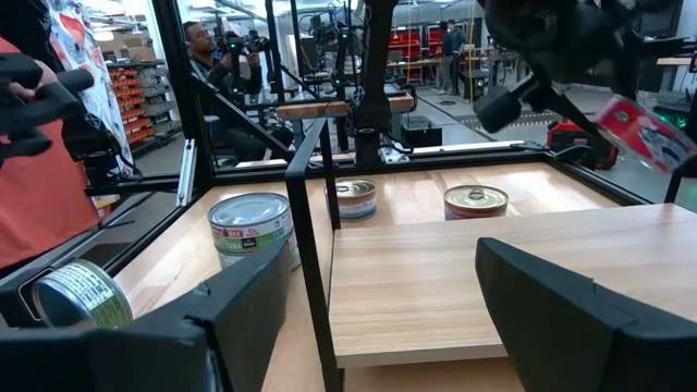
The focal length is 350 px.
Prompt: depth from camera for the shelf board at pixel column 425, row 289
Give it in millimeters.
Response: 299 mm

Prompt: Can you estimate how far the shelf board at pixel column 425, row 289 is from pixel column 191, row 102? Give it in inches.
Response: 26.9 in

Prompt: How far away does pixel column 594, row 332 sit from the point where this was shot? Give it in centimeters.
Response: 6.3 cm

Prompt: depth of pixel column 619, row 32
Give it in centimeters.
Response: 29.1 cm

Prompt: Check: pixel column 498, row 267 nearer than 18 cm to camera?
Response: yes

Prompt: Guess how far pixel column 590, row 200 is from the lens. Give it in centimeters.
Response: 54.9 cm

